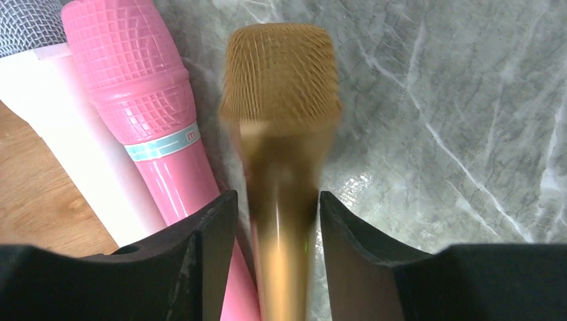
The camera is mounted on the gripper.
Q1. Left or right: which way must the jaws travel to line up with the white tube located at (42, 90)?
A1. That's left.

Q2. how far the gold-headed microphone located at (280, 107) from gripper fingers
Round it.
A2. The gap is 6 cm.

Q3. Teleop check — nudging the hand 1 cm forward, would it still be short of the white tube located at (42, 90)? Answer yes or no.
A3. Yes

